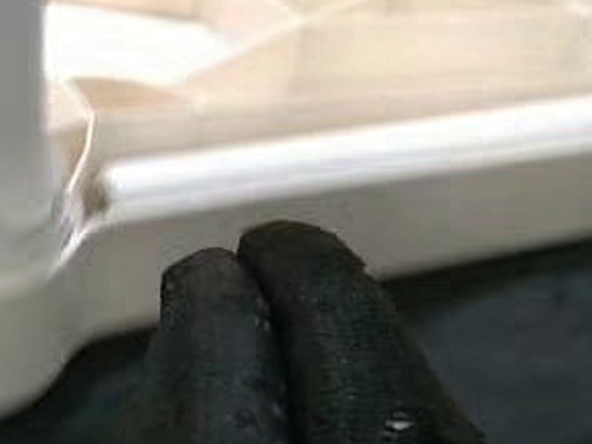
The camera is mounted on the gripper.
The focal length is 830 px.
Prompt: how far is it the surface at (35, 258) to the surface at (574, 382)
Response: about 15 centimeters

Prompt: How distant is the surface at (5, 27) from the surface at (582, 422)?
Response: about 17 centimeters

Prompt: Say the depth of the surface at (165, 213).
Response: about 18 centimeters

